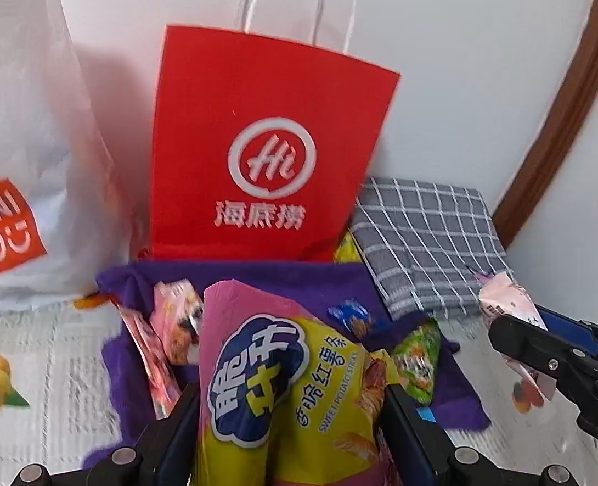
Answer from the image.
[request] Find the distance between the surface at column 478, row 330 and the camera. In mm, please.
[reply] Roughly 441 mm.
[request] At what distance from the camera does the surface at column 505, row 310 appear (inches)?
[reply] Roughly 5.5 in.
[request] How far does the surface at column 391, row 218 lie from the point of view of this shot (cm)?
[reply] Roughly 48.4 cm.
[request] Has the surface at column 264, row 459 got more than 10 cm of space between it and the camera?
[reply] No.
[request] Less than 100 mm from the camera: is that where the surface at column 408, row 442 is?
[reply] Yes.
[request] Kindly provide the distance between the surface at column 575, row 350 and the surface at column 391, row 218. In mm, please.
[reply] Roughly 388 mm.
